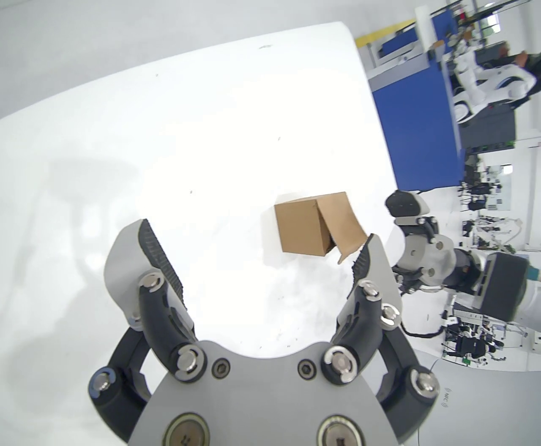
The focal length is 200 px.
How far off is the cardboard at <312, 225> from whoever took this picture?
The camera is 0.280 m from the cardboard at <312, 225>.

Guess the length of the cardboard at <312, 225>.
It's about 0.121 m long.

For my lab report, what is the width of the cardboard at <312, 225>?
About 0.082 m across.

